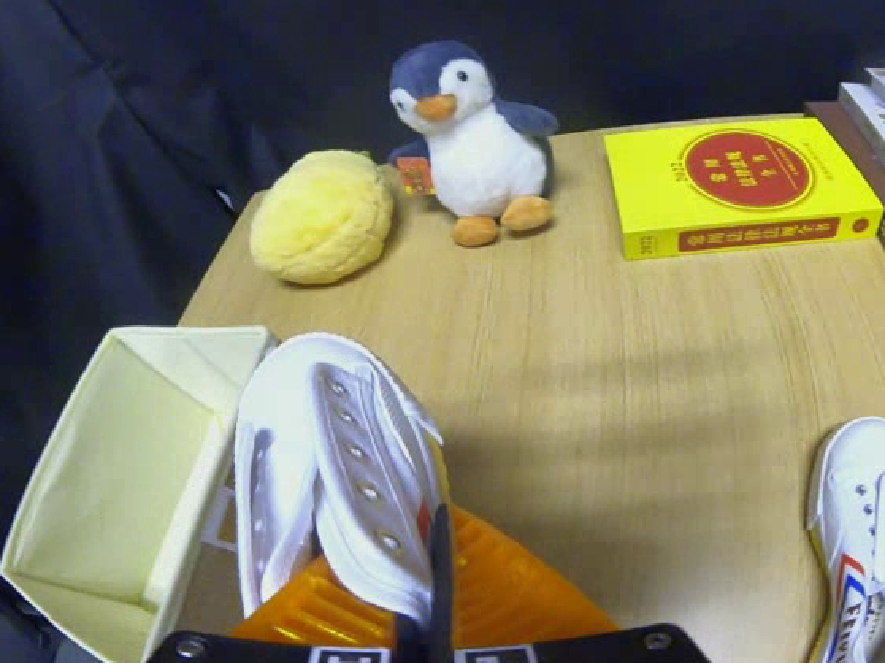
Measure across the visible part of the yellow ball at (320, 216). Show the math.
Real size ≈ 14.7 cm
Endpoints: (257, 206), (390, 229)
Size in the image = √((390 - 257)² + (229 - 206)²) = 135 px
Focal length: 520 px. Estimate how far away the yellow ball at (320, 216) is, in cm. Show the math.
Depth = focal length × real size / size in the image = 520 × 14.7 / 135 = 56.6 cm
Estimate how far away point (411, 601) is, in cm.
9.0
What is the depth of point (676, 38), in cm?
53.2
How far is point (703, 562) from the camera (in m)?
0.26
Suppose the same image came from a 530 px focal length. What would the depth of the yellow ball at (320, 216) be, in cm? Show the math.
Depth = focal length × real size / size in the image = 530 × 14.7 / 135 = 57.7 cm
